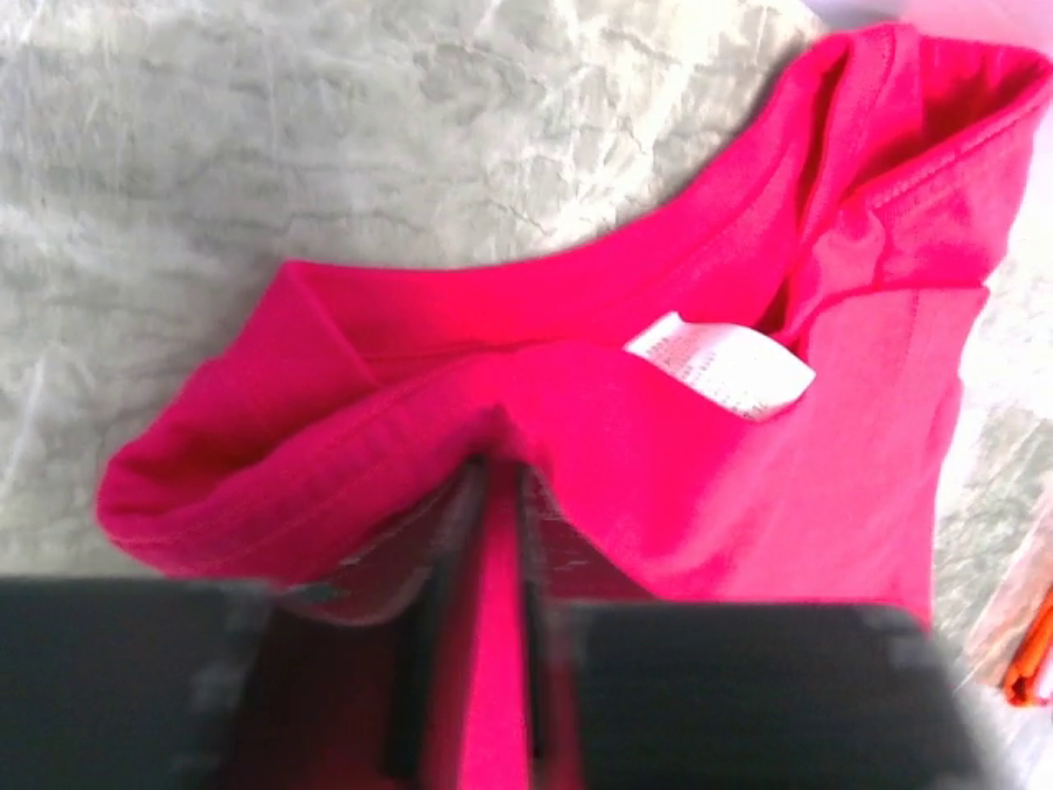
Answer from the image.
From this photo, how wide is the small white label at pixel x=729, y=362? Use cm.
About 1.9 cm.
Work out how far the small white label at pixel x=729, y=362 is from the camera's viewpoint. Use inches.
About 6.2 in.
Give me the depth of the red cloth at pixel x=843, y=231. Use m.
About 0.179 m.
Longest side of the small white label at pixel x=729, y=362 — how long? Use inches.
About 1.5 in.
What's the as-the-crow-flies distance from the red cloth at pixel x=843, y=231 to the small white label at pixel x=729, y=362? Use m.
About 0.059 m.
